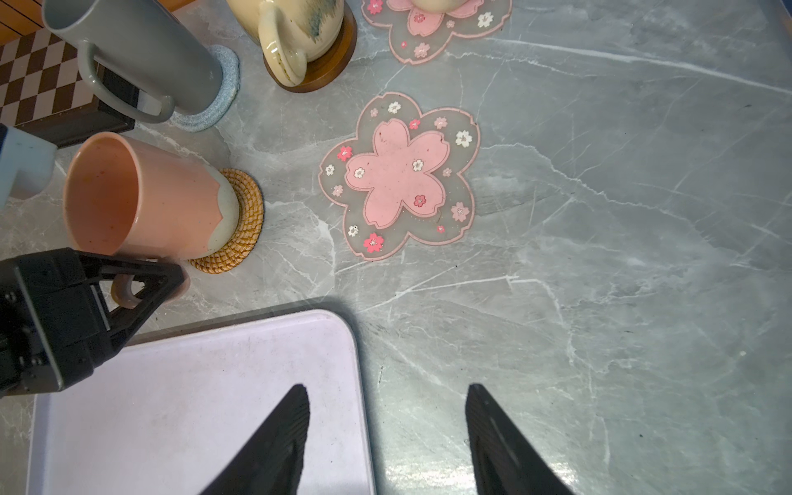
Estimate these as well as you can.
### Tell me the coordinates of the grey cup in the camera's frame of reference, where the axes are x forward, y left, z up, in cm.
(24.4, 22.6, 17.0)

